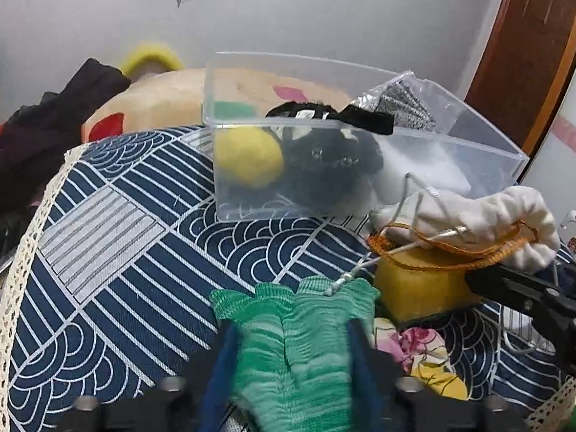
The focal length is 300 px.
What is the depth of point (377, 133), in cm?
14.2
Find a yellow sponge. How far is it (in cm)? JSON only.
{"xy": [423, 288], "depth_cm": 13.4}
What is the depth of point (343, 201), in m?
0.196
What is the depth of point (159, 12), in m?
0.953
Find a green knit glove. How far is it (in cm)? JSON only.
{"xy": [306, 376], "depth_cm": 10.4}
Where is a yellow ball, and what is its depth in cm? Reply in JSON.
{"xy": [247, 156], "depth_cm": 15.0}
